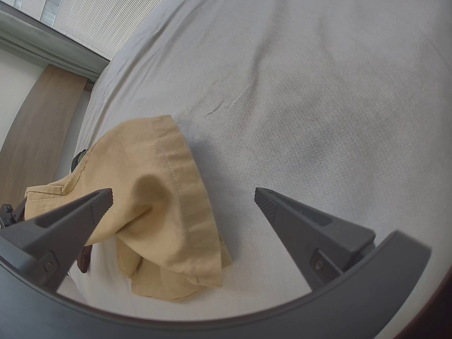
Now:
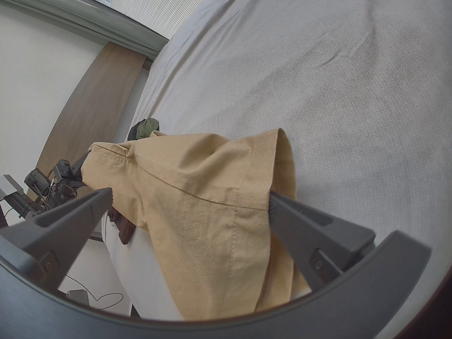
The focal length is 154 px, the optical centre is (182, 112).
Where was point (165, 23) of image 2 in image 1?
[108, 43]
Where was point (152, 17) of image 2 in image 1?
[93, 39]
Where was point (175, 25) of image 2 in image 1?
[118, 44]
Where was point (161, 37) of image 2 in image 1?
[102, 59]
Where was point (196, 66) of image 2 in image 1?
[125, 99]
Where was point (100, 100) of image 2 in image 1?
[42, 128]
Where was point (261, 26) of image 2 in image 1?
[174, 67]
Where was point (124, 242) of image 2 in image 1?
[83, 271]
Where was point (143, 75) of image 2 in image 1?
[84, 99]
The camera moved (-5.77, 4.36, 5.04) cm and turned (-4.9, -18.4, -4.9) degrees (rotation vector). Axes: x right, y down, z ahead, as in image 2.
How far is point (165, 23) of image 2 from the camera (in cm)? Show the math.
In image 1: (108, 43)
Lens distortion: too large to triangulate
Depth by eye ≈ 120.4 cm
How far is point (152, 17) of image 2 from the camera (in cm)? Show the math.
In image 1: (93, 39)
Lens distortion: too large to triangulate
Depth by eye ≈ 117.0 cm
